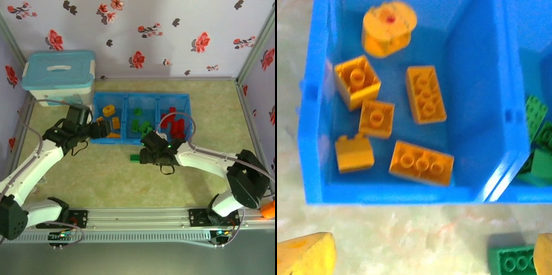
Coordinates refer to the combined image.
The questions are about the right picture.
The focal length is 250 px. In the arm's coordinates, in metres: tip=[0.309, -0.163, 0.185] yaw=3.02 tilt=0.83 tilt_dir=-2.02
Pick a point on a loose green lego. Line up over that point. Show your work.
Loose green lego: at (512, 262)
Spot straight below the gripper: (378, 222)
Offset right in the picture ≈ 0.145 m
Offset up in the picture ≈ -0.041 m
Picture right, in the arm's axes = (cos(yaw), sin(yaw)) = (cos(3.02), sin(3.02)) = (-0.993, 0.121)
Picture up, in the arm's axes = (-sin(yaw), cos(yaw)) = (-0.121, -0.993)
Move = offset right × picture right + offset up × picture up = 0.145 × (-0.993, 0.121) + (-0.041) × (-0.121, -0.993) = (-0.139, 0.058) m
Target = tip + move = (0.309, -0.163) + (-0.139, 0.058) = (0.170, -0.105) m
Distance to move = √((-0.139)² + 0.058²) = 0.151 m
Lined up before the move (within 0.02 m)? 0.151 ≥ 0.02, so no
